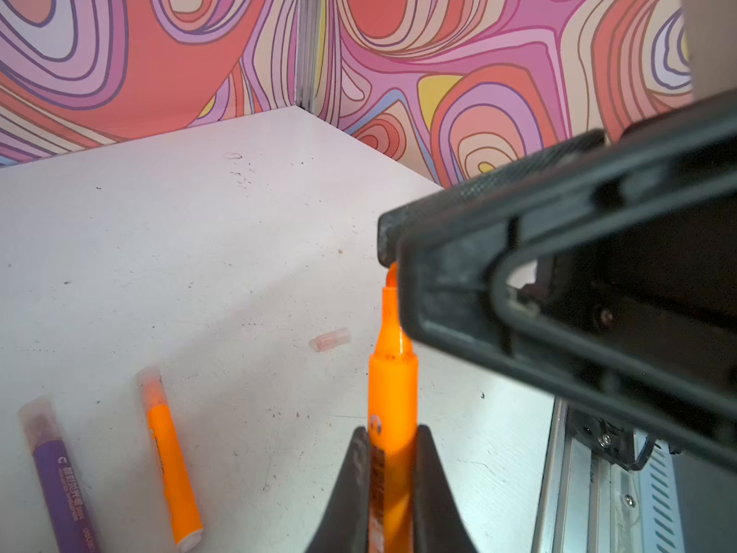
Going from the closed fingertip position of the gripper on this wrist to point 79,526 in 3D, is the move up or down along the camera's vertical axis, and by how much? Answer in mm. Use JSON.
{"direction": "down", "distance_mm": 97}

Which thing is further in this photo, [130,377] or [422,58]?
[422,58]

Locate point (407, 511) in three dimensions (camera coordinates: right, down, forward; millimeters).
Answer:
(11, 59, 84)

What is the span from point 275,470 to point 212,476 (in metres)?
0.04

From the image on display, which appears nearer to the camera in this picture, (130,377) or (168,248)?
(130,377)

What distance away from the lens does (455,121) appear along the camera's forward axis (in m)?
0.63

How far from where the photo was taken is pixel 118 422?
0.26 meters

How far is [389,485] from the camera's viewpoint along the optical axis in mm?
85

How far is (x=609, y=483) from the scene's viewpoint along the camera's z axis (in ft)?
0.95

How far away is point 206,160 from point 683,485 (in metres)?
0.74

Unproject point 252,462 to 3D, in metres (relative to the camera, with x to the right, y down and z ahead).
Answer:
(-0.091, 0.138, 0.253)

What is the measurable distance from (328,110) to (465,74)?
0.37 metres

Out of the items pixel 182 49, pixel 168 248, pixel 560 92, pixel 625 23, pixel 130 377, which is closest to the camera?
pixel 130 377

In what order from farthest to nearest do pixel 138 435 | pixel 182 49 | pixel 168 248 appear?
pixel 182 49 > pixel 168 248 > pixel 138 435

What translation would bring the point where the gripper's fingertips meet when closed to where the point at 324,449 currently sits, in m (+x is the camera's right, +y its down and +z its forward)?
(-0.042, 0.088, 0.172)

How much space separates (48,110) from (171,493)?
52.3 cm

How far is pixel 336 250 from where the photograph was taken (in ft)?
1.45

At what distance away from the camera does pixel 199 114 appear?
0.62 meters

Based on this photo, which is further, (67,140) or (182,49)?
(182,49)

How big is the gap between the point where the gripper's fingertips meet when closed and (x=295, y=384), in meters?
0.22

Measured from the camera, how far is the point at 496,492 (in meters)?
0.27

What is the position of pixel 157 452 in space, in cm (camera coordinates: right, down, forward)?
(-15.9, 12.5, 24.7)

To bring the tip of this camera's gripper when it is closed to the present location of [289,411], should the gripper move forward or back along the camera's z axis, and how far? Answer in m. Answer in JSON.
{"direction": "forward", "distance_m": 0.188}

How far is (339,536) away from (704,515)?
17.33 inches

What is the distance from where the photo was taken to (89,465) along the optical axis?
23.4cm

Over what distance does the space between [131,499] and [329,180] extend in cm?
46.6

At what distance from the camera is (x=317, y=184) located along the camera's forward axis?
0.55 metres
